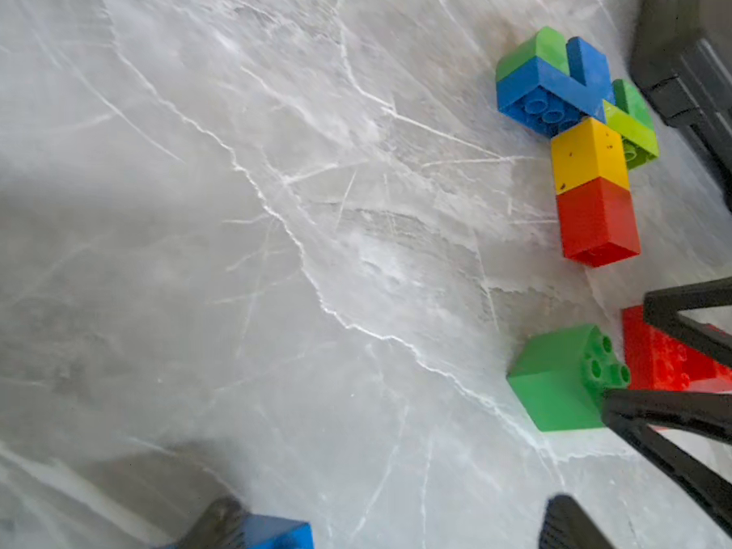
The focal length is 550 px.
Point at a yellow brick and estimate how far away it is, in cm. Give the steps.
Position in the image: (586, 149)
Edges: (551, 158), (623, 151)
Span in pixels = sqrt((623 - 551)^2 + (158 - 151)^2) = 72 px
Actual span: about 4.3 cm
Distance from the camera = focal length * actual span / span in pixels = 550 * 4.3 / 72 = 32.8 cm
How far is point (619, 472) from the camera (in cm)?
29.7
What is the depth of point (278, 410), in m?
0.191
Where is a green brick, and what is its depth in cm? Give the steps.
Position in the image: (565, 371)
Edges: (525, 408), (613, 352)
Span in pixels = sqrt((613 - 525)^2 + (408 - 352)^2) = 104 px
Actual span: about 4.8 cm
Distance from the camera = focal length * actual span / span in pixels = 550 * 4.8 / 104 = 25.4 cm
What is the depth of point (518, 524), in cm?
24.3
